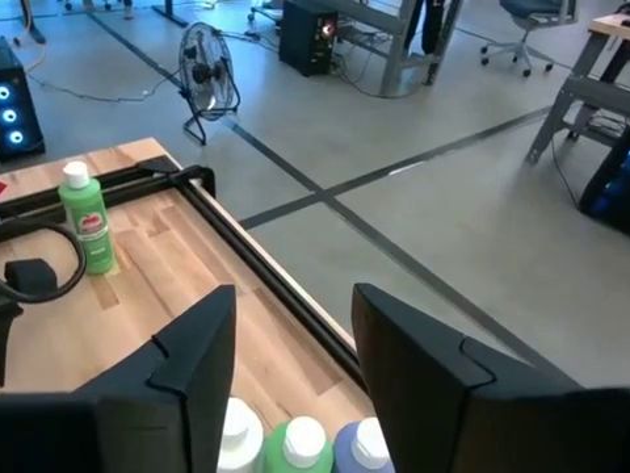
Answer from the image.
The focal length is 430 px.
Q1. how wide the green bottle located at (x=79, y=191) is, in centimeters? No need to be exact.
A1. 5 centimeters

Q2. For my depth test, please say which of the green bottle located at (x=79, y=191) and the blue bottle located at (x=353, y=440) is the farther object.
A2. the green bottle

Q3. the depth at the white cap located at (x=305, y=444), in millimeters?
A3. 288 millimeters

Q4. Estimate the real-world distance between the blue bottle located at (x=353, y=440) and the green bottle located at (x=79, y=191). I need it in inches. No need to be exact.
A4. 16 inches

